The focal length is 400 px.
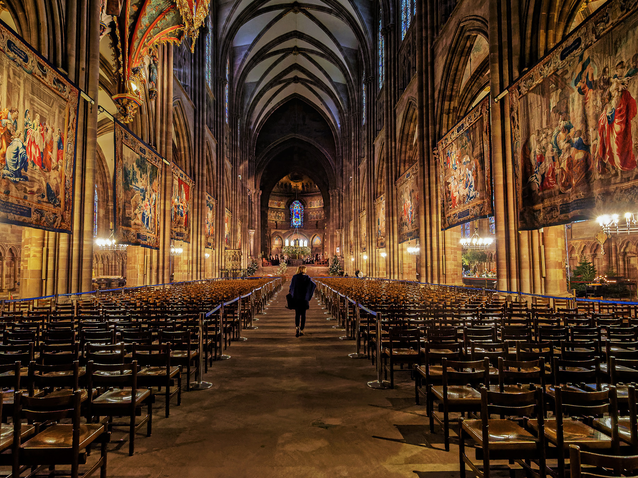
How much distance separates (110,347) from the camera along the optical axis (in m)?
4.51

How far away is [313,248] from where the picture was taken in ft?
248

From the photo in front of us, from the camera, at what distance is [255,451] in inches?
148

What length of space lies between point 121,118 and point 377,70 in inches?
1001

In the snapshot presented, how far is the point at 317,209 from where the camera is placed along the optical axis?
248 feet

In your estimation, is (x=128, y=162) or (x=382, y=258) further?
(x=382, y=258)

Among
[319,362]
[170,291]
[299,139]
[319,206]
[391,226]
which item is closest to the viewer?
[319,362]

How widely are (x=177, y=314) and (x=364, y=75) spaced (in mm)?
35990

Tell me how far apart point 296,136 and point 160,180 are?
41.7m

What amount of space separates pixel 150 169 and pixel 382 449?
61.1 ft

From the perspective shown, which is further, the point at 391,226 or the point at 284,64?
the point at 284,64

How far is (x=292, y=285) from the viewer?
10527 mm

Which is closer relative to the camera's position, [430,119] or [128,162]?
[128,162]

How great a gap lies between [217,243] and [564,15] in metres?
29.9

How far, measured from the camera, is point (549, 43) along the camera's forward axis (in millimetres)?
13488

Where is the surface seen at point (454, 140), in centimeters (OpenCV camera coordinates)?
(610, -442, 1840)

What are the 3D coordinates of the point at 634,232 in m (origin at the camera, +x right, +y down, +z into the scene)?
(16.09, -0.33, 21.28)

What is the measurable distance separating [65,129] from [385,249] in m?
25.2

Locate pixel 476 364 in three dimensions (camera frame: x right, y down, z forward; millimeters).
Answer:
(1513, 1210, 3949)

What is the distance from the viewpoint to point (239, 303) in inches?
396

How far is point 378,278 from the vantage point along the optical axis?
113ft

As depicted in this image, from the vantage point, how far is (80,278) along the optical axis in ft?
43.7

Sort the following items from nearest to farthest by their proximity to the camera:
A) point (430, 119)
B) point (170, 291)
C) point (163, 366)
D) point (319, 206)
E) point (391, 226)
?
point (163, 366) → point (170, 291) → point (430, 119) → point (391, 226) → point (319, 206)
